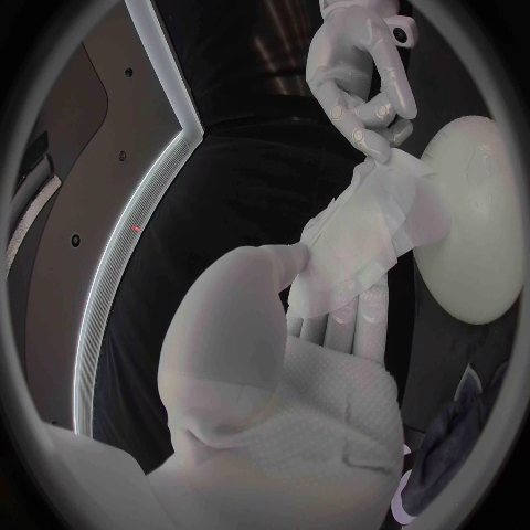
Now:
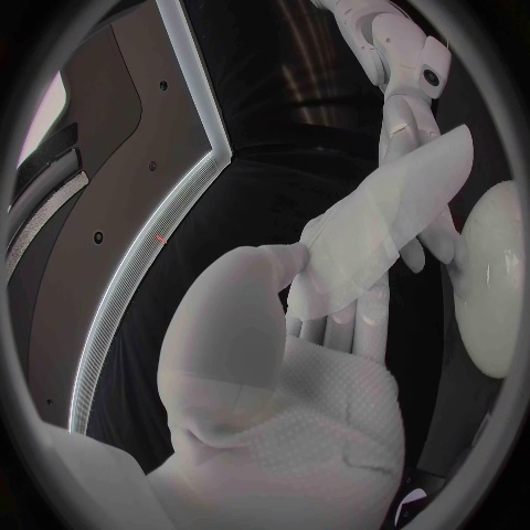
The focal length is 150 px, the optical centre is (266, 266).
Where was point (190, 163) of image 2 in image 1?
[161, 147]
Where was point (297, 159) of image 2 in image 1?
[270, 131]
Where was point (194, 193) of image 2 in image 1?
[167, 177]
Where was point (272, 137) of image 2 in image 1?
[243, 111]
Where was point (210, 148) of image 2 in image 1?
[180, 129]
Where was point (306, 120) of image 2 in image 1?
[280, 91]
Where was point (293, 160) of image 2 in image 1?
[266, 132]
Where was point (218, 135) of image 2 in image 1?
[188, 114]
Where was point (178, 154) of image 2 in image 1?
[148, 139]
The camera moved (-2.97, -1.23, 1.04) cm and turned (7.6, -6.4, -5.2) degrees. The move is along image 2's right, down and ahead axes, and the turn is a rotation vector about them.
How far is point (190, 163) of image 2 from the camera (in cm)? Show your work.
Same point in image 1: (161, 147)
Lens distortion: too large to triangulate
Estimated depth ≈ 111.2 cm
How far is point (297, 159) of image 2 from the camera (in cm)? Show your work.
Same point in image 1: (270, 131)
Lens distortion: too large to triangulate
Estimated depth ≈ 108.9 cm
